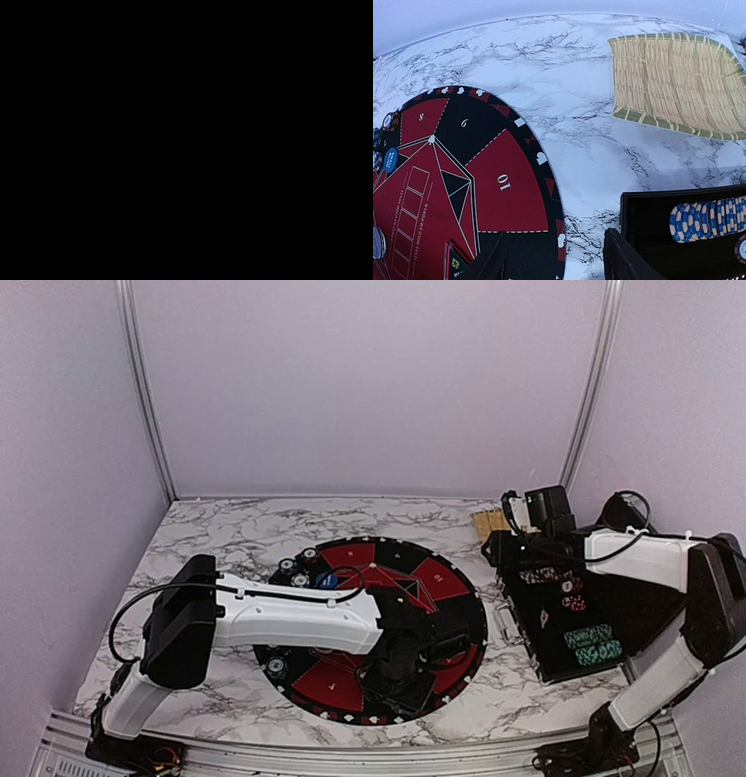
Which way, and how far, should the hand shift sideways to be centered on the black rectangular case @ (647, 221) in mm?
I'd say 85 mm right.
